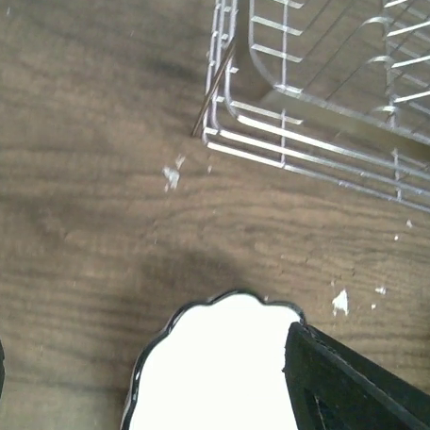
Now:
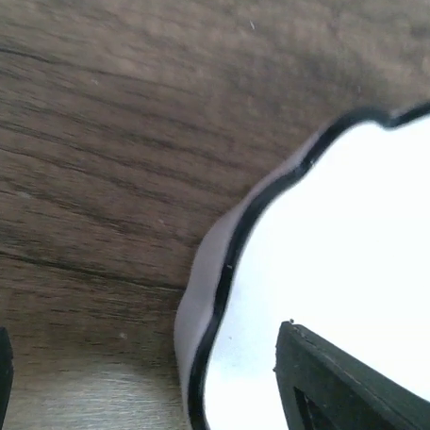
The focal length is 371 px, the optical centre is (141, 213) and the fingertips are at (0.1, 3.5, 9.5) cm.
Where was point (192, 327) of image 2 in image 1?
[123, 412]
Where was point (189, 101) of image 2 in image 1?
[124, 287]
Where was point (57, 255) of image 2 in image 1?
[57, 379]
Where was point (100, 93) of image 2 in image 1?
[77, 289]
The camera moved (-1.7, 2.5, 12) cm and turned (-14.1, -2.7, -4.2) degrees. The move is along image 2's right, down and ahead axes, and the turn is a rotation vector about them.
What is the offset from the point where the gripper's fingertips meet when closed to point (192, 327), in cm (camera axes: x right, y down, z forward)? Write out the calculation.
Same point in image 1: (123, 412)
Lens distortion: small
Without the rotation = (123, 412) rotated by (14.1, 2.7, 4.2) degrees = (131, 305)
Parallax in x = 131 − 192 = -61 px
Pixels from centre = 131 − 141 = -10 px
Depth = (focal length × move right − pixels from centre × move ahead) / parallax = (371 × (-1.7) − (-10) × 12) / (-61) = (-630.7 − (-120)) / (-61) = -510.7 / (-61) = 8.4 cm
Right of the camera = (x − centre x) × depth / focal length = (192 − 141) × 8.4 / 371 = 1.2 cm
Down from the camera = (y − centre y) × depth / focal length = (327 − 213) × 8.4 / 371 = 2.6 cm
From the fingertips = (right, down, depth) − fingertips = (1.2, 2.6, 8.4) − (0.1, 3.5, 9.5) = (1.1, -0.9, -1.1) cm
Between the fingers? maybe
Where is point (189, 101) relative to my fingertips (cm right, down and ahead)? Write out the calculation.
Same point in image 1: (124, 287)
Lens distortion: small
Without the rotation = (124, 287) rotated by (14.1, 2.7, 4.2) degrees = (140, 194)
Parallax in y = 194 − 101 = 93 px
Pixels from centre = 194 − 213 = -19 px
Depth = (focal length × move down − pixels from centre × move ahead) / parallax = (371 × 2.5 − (-19) × 12) / 93 = (927.5 − (-228)) / 93 = 1155.5 / 93 = 12.4 cm
Right of the camera = (x − centre x) × depth / focal length = (189 − 141) × 12.4 / 371 = 1.6 cm
Down from the camera = (y − centre y) × depth / focal length = (101 − 213) × 12.4 / 371 = -3.7 cm
From the fingertips = (right, down, depth) − fingertips = (1.6, -3.7, 12.4) − (0.1, 3.5, 9.5) = (1.5, -7.2, 2.9) cm
Between the fingers? no
